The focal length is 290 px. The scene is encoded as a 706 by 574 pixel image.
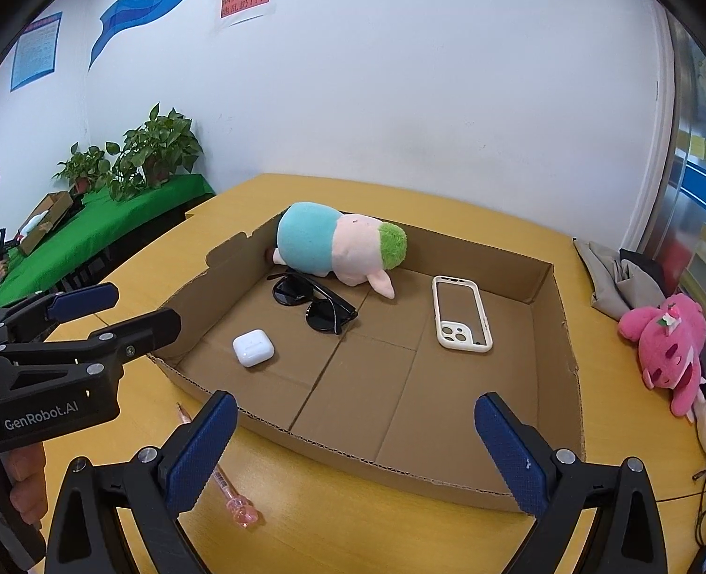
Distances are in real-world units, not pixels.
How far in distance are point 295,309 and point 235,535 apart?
287 millimetres

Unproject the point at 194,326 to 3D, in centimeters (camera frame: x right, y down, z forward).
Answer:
(-19.9, 4.7, 32.3)

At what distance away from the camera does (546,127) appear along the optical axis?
1.889 ft

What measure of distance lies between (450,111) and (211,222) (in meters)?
0.697

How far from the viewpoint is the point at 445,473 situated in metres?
0.215

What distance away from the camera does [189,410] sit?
0.852ft

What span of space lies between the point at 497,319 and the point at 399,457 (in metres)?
0.253

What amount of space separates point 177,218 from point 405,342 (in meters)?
1.214

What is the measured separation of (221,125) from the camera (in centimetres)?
92.3

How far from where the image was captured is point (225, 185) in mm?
1088

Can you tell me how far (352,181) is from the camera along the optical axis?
0.892m

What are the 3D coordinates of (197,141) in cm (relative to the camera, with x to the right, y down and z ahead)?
(-65.5, -63.0, 99.1)

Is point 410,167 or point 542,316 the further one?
point 410,167

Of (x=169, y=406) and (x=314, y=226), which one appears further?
(x=314, y=226)

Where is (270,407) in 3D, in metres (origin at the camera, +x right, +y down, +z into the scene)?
(-0.085, 0.121, 0.267)

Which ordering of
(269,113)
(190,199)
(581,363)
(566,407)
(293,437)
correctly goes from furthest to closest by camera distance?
(190,199)
(269,113)
(581,363)
(566,407)
(293,437)

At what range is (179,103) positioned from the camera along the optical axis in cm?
90.3

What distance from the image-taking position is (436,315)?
1.211ft

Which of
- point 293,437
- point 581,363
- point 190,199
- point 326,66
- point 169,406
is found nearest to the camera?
point 293,437

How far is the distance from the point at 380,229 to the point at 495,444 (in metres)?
0.323

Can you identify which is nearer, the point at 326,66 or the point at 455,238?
the point at 455,238

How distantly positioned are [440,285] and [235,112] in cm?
97.6

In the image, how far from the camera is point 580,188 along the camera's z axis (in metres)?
0.620
